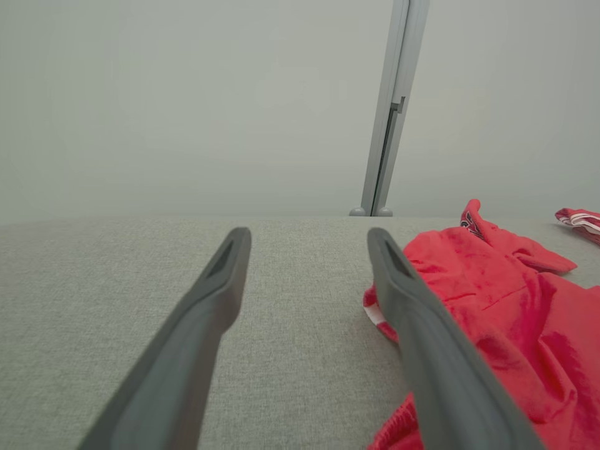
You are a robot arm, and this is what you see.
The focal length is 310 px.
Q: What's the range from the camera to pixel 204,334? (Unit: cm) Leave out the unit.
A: 6.9
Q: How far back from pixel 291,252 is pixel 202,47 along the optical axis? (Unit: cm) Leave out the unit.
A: 22.8
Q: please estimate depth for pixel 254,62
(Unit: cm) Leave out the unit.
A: 59.0
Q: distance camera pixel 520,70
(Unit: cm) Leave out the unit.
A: 60.9
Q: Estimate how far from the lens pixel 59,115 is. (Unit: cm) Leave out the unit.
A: 62.4
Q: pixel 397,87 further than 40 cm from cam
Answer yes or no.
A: Yes.
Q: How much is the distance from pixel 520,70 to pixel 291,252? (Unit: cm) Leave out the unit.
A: 66.1
